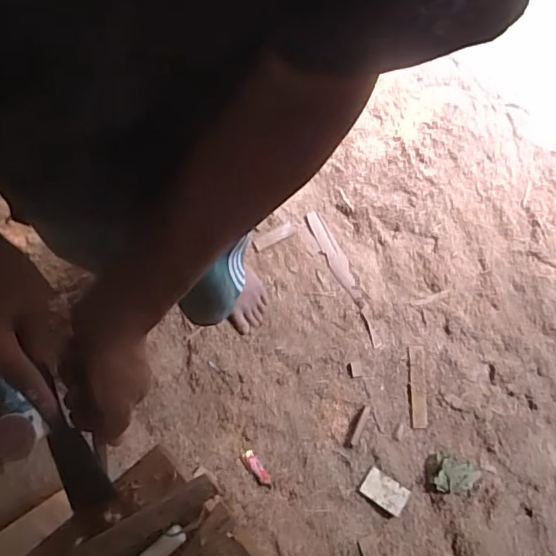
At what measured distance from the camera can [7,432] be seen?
107.7cm

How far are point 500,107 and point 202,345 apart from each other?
37.81 inches

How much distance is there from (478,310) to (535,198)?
31.9 cm

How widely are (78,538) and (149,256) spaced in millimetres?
277

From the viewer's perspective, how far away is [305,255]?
4.204ft

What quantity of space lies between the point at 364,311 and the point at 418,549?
516 millimetres

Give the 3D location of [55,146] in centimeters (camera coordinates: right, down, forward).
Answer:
(-14.1, -8.3, 33.4)

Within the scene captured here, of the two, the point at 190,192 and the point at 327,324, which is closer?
the point at 190,192

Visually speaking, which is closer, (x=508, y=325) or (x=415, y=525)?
(x=415, y=525)

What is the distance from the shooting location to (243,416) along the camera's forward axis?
1.147 metres

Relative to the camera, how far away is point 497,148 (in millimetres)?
1338

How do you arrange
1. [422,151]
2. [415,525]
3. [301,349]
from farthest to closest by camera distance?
[422,151] → [301,349] → [415,525]

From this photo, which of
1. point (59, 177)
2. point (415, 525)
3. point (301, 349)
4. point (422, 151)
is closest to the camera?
point (59, 177)

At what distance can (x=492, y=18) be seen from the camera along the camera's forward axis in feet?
0.970

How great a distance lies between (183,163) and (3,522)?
107.4cm

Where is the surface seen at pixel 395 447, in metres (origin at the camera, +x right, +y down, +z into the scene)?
(0.253, 0.365, 1.117)

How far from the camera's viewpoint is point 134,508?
0.480 metres

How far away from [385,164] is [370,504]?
2.649 ft

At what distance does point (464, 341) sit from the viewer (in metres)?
1.221

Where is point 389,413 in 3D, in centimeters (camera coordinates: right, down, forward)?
(24.7, 30.1, 115.2)

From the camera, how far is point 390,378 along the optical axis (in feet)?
3.891

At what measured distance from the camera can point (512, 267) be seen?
1247mm
